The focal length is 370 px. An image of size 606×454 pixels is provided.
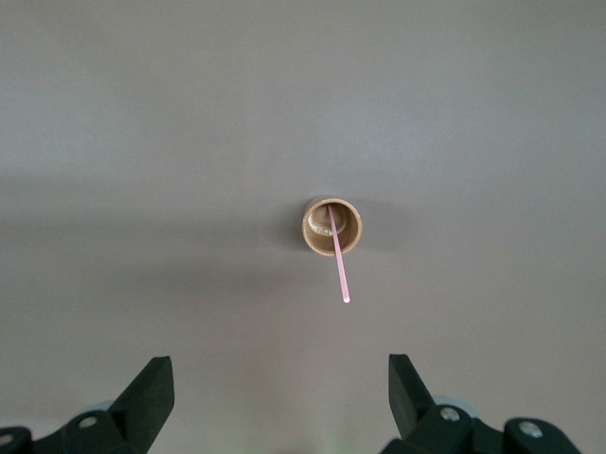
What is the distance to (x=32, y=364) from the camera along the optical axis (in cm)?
68.0

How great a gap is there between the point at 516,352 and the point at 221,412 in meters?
0.556

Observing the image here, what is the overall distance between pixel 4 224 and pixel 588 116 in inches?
39.82

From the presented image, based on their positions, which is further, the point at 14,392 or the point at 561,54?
the point at 14,392

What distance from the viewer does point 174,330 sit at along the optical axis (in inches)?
26.15

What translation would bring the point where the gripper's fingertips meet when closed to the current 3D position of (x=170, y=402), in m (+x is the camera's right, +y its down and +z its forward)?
(-0.052, 0.022, 0.007)

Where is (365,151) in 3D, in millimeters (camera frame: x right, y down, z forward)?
(101, -128, 610)

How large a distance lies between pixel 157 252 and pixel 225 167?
19.3 cm

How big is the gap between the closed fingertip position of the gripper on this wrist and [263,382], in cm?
56.3

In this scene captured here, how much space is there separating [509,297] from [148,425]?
0.666 metres

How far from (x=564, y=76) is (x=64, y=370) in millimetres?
1013

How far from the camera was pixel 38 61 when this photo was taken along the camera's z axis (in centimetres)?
59.9

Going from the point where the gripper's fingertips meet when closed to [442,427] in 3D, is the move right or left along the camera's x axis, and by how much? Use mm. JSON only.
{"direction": "right", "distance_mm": 48}

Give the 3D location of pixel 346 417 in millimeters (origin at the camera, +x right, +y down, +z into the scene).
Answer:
(77, 355, 684)

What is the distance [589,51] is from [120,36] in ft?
2.471

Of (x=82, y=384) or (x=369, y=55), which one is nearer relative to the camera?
(x=369, y=55)

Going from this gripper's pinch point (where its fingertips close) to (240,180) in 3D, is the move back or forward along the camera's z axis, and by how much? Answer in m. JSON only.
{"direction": "forward", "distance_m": 0.458}

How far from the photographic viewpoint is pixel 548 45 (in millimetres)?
579

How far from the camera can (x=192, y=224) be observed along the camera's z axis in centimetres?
63.4

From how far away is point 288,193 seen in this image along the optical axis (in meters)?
0.623

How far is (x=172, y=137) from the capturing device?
0.613 m

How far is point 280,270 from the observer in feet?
2.111

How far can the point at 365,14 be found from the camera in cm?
57.8

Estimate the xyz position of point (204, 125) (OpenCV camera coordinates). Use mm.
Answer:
(-167, -172, 609)
